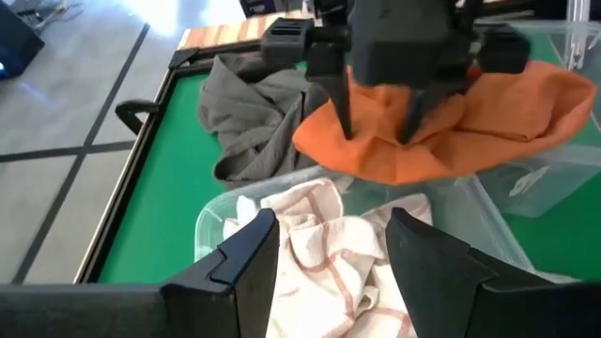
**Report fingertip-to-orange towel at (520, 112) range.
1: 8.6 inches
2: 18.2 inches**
1

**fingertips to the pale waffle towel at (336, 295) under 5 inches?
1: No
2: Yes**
1

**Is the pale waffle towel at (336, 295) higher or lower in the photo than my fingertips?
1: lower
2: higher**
1

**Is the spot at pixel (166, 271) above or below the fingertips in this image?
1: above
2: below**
2

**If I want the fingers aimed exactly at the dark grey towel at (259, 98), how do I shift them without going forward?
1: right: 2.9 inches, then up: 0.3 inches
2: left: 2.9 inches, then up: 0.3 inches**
2

